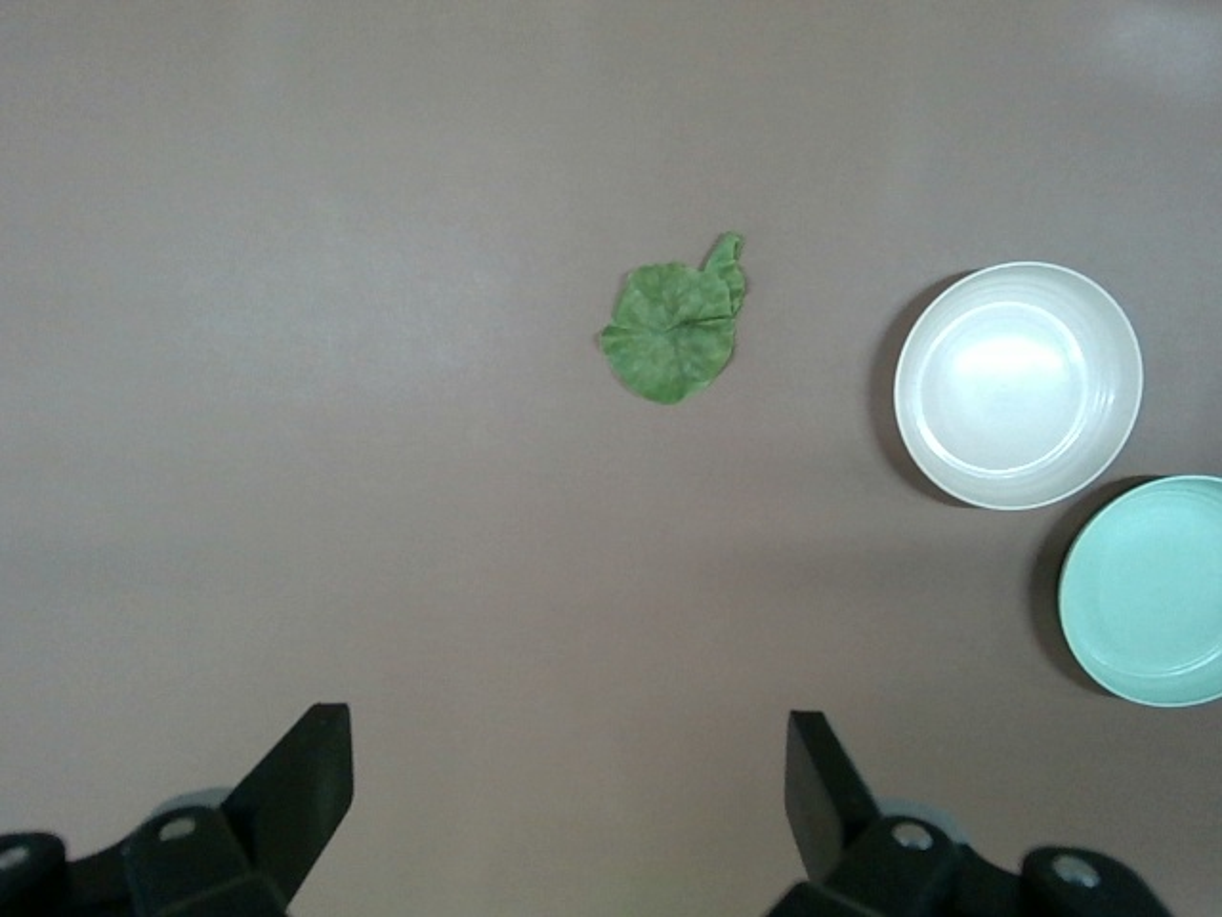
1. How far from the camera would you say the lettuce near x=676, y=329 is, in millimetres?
Around 608 millimetres.
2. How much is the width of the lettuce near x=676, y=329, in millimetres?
120 millimetres
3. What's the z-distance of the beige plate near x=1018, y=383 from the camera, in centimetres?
Around 60.3 centimetres.
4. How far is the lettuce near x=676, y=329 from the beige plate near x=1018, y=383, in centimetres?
It comes to 28.4 centimetres.
